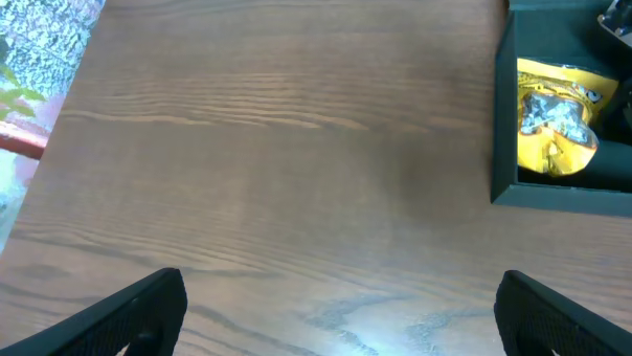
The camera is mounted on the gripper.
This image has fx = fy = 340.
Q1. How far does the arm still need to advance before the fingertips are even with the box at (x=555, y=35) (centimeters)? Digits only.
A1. 30.0

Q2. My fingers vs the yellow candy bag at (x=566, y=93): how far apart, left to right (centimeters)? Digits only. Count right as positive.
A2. 22.2

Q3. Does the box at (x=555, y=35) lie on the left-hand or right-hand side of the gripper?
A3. right

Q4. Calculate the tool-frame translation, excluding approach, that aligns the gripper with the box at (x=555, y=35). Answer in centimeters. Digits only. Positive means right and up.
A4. [22.3, 4.2]

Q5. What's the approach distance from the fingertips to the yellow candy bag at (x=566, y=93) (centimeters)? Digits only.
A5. 25.5

